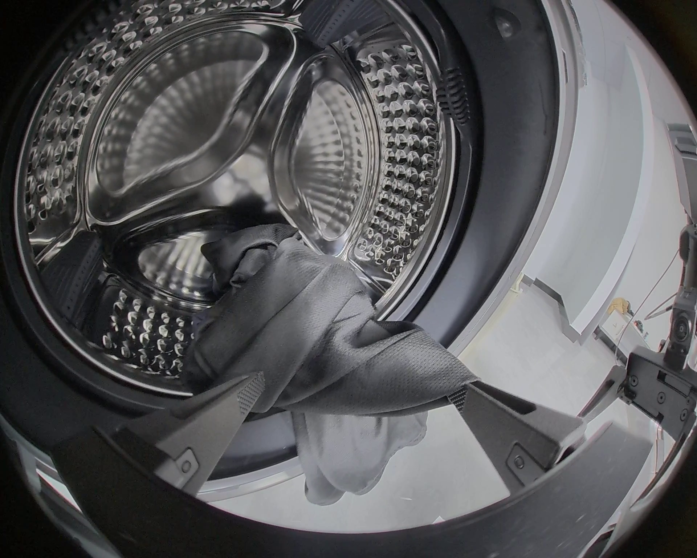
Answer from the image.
Q: Can you tell how far the surface at x=250, y=432 is from the camera?
[A] 6.8 inches
[B] 4.8 inches
[C] 9.8 inches
A: [B]
Q: What's the distance from my viewpoint to the surface at x=410, y=218?
[A] 26.4 inches
[B] 17.7 inches
[C] 11.9 inches
A: [C]
Q: From the camera's point of view, which is nearer: the surface at x=307, y=265 or the surface at x=263, y=121?
[A] the surface at x=263, y=121
[B] the surface at x=307, y=265
A: [B]
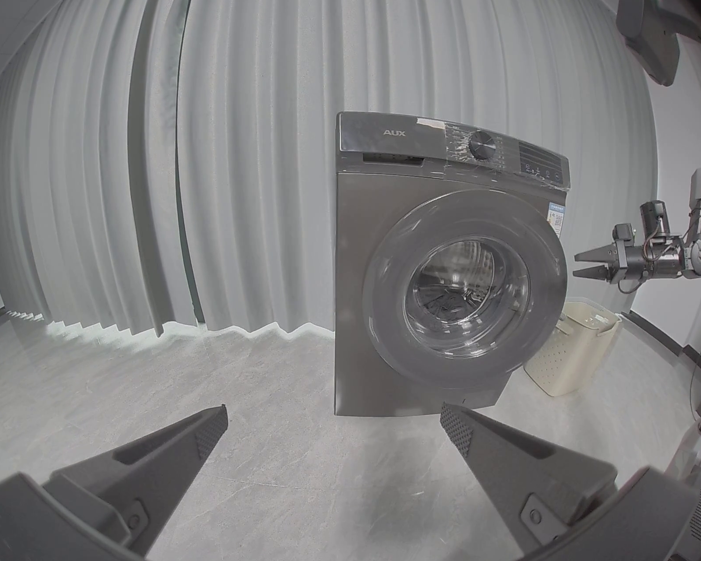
Q: Can you tell how far the surface at x=221, y=181 is from the camera?
[A] 16.4 inches
[B] 33.5 inches
[C] 68.3 inches
[D] 8.1 inches
A: [B]
Q: What's the distance from my viewpoint to the surface at x=310, y=308?
[A] 89.1 inches
[B] 44.7 inches
A: [B]
Q: From the camera's point of view, which is nearer: the surface at x=421, y=461 or the surface at x=257, y=143?
[A] the surface at x=257, y=143
[B] the surface at x=421, y=461
A: [B]
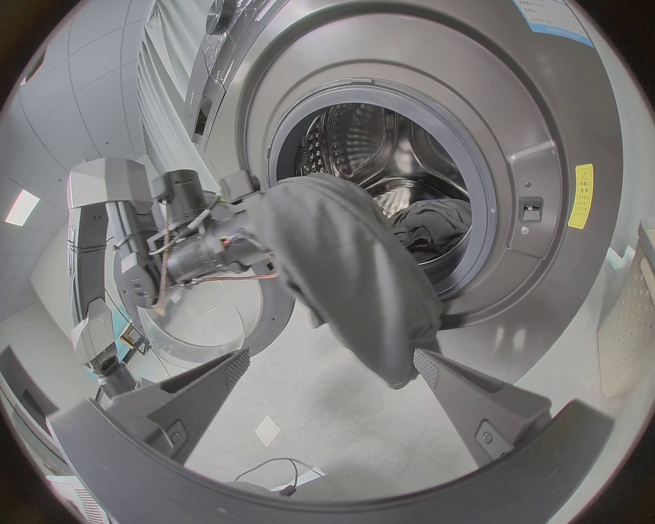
Q: Can you tell how far the surface at x=426, y=210 is from the camera?
[A] 30.3 inches
[B] 12.2 inches
[C] 19.2 inches
[D] 7.7 inches
A: [B]
Q: What's the distance from my viewpoint to the surface at x=262, y=343?
[A] 35.0 inches
[B] 70.9 inches
[C] 144.0 inches
[D] 17.2 inches
A: [D]
Q: From the camera's point of view, which is nearer: the surface at x=257, y=376 or the surface at x=368, y=150?
[A] the surface at x=257, y=376
[B] the surface at x=368, y=150
A: [B]
